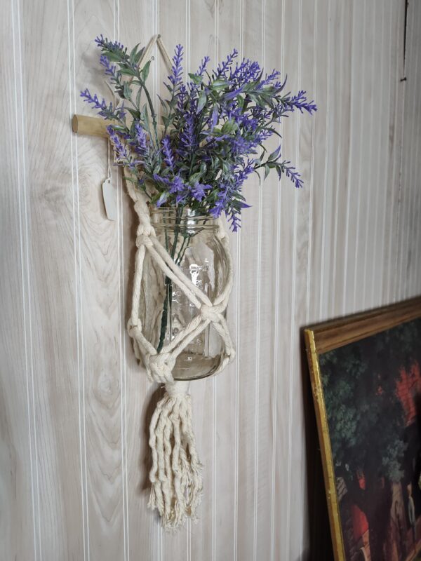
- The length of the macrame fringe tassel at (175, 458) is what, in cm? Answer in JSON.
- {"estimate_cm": 15.2}
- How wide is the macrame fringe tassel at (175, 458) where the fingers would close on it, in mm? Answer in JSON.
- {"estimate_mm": 46}
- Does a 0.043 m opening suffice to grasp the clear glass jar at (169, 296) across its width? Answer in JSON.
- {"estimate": false}
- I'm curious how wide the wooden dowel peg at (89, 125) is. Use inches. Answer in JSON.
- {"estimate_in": 0.6}
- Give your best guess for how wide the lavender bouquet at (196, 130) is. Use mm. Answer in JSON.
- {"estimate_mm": 219}
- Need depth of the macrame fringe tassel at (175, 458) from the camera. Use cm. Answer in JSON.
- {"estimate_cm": 79.1}
